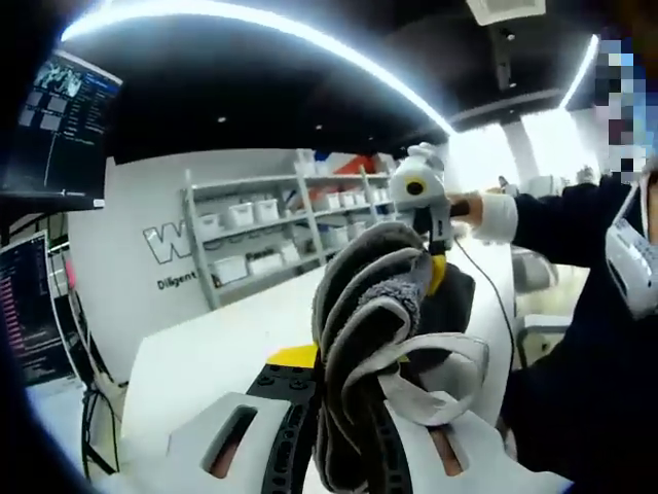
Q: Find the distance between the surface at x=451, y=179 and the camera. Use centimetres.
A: 502.8cm.
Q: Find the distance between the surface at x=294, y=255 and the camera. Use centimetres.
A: 298.5cm.
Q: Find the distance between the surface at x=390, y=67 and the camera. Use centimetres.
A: 205.6cm.
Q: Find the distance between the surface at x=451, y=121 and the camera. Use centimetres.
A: 390.1cm.
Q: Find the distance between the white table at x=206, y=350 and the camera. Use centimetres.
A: 53.5cm.
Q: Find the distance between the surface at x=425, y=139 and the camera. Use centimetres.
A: 480.4cm.
